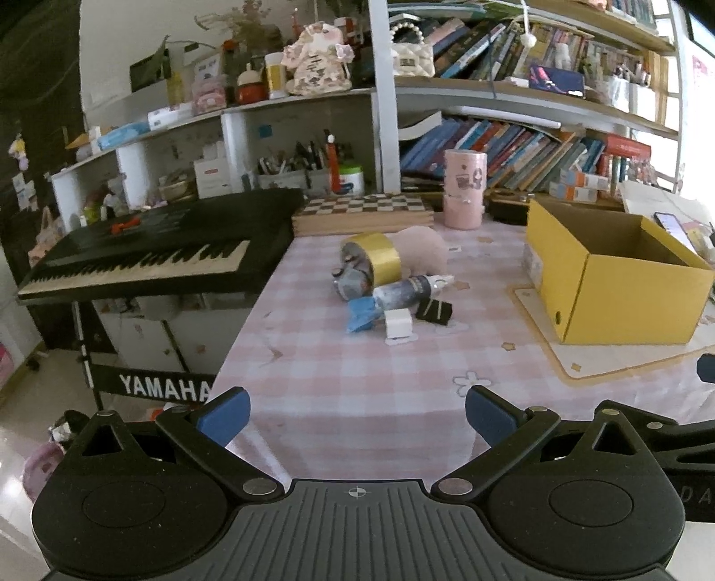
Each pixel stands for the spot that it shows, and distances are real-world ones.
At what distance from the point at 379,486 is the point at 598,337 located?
15.30 inches

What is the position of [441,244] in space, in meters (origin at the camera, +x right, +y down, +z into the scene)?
(0.117, -0.091, 0.465)

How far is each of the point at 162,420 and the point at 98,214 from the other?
4.101 ft

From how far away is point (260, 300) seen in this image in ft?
1.55

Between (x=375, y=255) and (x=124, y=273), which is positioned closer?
(x=375, y=255)

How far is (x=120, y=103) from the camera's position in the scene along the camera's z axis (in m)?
0.81

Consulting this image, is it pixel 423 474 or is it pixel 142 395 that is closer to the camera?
pixel 423 474

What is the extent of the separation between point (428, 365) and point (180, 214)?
29.28 inches

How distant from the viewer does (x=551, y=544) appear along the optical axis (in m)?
0.04

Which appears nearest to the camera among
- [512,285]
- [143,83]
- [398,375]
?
[398,375]

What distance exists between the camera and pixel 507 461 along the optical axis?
65 mm

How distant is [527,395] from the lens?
28.9cm

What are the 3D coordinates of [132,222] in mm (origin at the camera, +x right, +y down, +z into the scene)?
(-638, -239, 756)

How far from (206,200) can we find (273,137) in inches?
13.05

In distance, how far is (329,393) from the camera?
1.035 feet

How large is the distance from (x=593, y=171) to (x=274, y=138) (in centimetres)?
99.2

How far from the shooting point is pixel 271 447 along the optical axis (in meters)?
0.33

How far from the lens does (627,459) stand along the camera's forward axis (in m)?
0.05

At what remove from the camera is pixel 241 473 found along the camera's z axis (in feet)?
0.21

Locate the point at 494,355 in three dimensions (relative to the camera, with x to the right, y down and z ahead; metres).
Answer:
(0.146, 0.052, 0.342)

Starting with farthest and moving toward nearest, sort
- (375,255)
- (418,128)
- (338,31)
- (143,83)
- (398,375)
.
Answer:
(143,83)
(418,128)
(338,31)
(375,255)
(398,375)

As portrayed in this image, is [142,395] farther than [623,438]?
Yes

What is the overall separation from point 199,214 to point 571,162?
1012 mm
